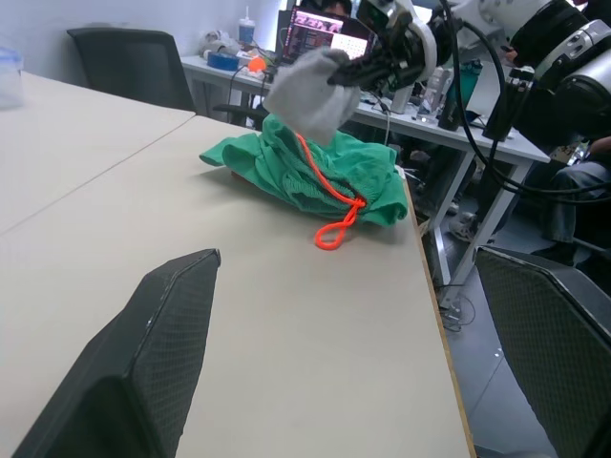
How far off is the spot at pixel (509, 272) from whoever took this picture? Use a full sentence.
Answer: From the viewpoint of this photo, the spot at pixel (509, 272) is 0.083 m away.
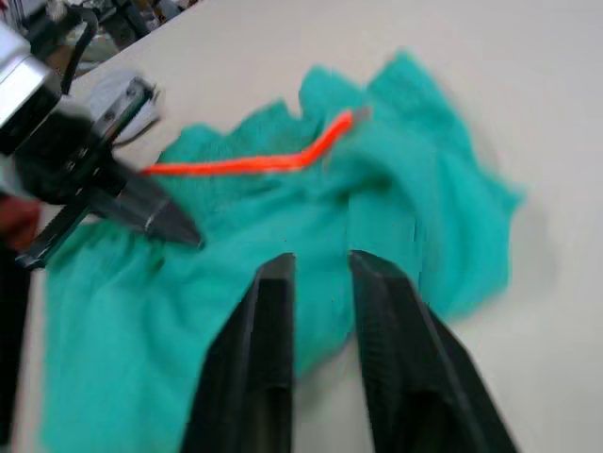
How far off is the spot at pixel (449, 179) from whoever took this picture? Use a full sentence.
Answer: From the viewpoint of this photo, the spot at pixel (449, 179) is 0.158 m away.
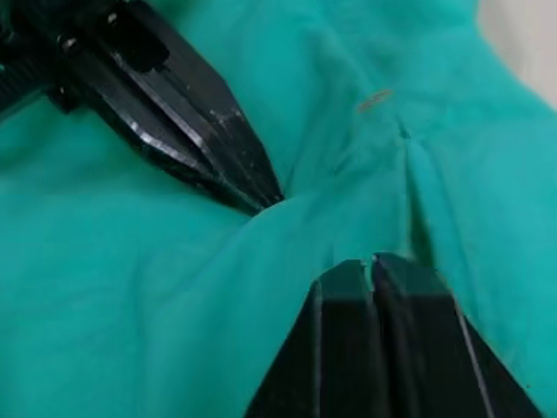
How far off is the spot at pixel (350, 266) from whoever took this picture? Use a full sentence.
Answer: From the viewpoint of this photo, the spot at pixel (350, 266) is 0.087 m away.
